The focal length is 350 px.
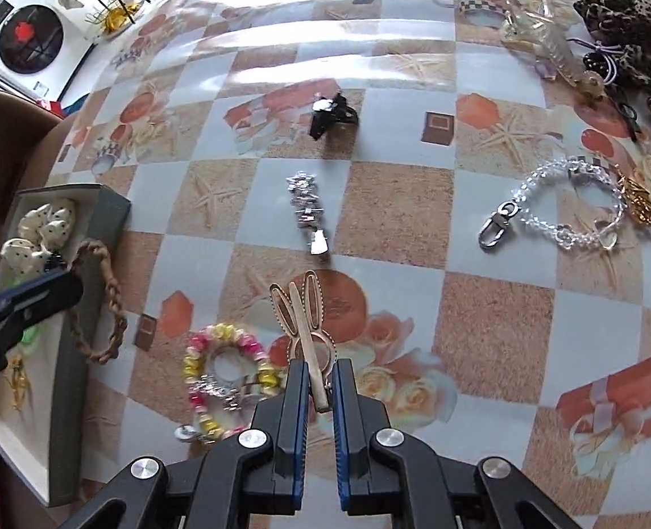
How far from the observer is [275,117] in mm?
246

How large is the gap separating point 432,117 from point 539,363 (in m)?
0.165

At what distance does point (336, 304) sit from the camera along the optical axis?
195 mm

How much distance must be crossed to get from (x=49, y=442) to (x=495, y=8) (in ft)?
1.720

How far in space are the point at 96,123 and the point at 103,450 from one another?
358mm

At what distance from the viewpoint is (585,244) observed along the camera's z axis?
16.3 cm

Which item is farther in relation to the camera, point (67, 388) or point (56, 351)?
point (56, 351)

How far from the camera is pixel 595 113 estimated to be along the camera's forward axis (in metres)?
0.178

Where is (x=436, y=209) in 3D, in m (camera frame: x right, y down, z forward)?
(0.064, -0.032, 0.194)

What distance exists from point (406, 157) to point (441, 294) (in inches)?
3.47

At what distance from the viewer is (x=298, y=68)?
0.838ft

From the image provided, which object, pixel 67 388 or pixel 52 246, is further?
pixel 52 246

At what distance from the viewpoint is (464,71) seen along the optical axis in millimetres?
214

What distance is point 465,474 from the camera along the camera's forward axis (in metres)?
0.062

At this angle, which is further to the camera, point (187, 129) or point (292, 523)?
point (187, 129)

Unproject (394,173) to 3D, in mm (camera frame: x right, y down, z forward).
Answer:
(42, -56, 207)

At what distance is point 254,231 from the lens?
0.731ft
